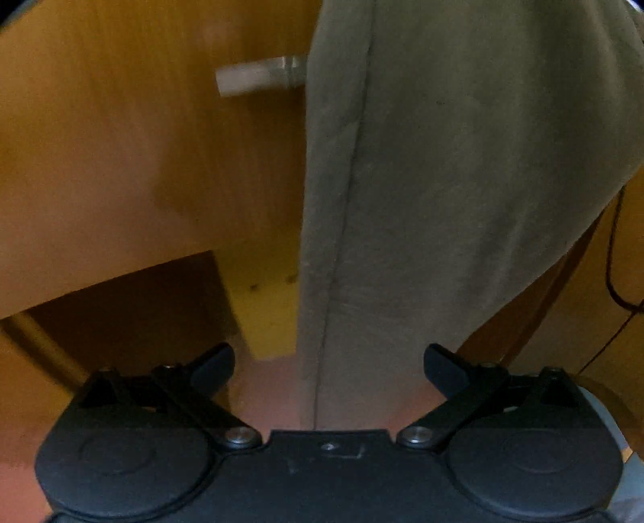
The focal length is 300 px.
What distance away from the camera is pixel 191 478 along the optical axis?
1.72 inches

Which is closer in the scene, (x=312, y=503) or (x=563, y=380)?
(x=312, y=503)

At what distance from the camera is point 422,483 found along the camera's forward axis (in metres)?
0.046

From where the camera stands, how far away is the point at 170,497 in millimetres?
38

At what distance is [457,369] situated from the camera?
0.348 ft

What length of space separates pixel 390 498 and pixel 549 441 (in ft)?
0.134

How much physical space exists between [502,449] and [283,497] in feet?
0.154

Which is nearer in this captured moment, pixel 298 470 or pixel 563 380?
pixel 298 470

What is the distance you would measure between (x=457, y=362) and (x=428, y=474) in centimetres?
6.9

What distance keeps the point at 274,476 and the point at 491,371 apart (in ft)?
0.258

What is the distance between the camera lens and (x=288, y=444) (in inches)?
2.28

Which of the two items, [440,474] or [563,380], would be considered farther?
[563,380]

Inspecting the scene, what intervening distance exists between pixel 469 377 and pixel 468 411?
0.030 metres

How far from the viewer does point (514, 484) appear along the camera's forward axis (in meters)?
0.040

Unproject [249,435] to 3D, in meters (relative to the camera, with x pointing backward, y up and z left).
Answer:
(-0.061, -0.036, 0.019)

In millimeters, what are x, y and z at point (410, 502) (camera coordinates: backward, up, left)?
(-42, -41, -15)

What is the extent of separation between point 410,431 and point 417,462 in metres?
0.010

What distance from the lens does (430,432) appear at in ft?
0.202

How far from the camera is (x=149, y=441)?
5.1 cm

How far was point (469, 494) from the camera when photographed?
0.136 feet

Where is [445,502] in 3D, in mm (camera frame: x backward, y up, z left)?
(-41, -41, -21)
